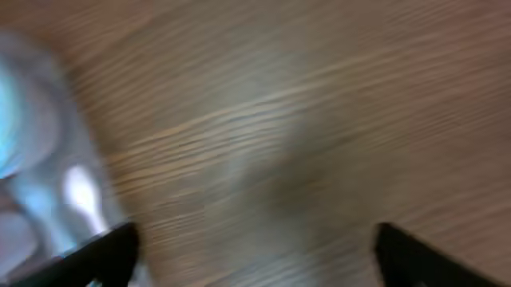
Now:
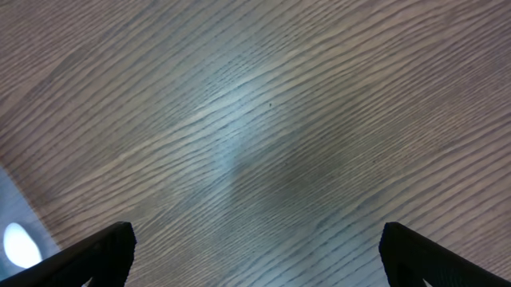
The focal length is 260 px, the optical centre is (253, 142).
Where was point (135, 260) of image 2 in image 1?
[187, 224]
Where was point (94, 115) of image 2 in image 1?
[175, 75]
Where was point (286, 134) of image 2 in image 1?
[364, 128]
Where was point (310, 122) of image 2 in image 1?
[391, 120]
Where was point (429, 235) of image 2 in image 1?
[494, 259]
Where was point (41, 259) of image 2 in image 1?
[97, 204]
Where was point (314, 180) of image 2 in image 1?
[383, 179]
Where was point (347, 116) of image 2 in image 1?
[430, 122]
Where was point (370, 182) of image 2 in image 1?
[440, 192]
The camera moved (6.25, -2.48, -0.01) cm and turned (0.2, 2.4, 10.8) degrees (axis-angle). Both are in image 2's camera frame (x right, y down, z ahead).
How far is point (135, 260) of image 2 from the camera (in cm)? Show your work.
Match in image 1: (187, 224)
Lens distortion: small
Without the rotation = (187, 224) rotated by (-0.2, -2.4, -10.8) degrees = (192, 238)
Shift in x = 192 − 135 = 57 px
Pixels from centre = 192 − 253 = -61 px
Depth = (focal length × move right − pixels from centre × move ahead) / shift = (260 × 6.25 − (-61) × (-0.01)) / 57 = (1625 − 0.61) / 57 = 1624.39 / 57 = 28.5 cm
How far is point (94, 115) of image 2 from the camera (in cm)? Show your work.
Match in image 1: (175, 75)
Lens distortion: small
Without the rotation = (175, 75) rotated by (-0.2, -2.4, -10.8) degrees = (152, 92)
Shift in x = 152 − 94 = 58 px
Pixels from centre = 152 − 253 = -101 px
Depth = (focal length × move right − pixels from centre × move ahead) / shift = (260 × 6.25 − (-101) × (-0.01)) / 58 = (1625 − 1.01) / 58 = 1623.99 / 58 = 28.0 cm
